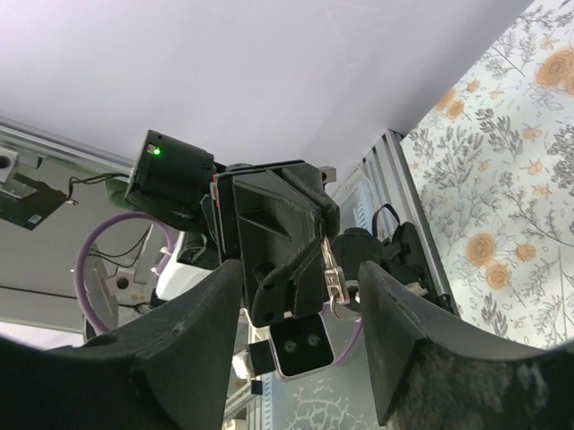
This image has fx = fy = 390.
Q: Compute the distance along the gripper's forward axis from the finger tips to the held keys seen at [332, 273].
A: 1.9 in.
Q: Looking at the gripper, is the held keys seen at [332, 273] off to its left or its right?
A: Right.
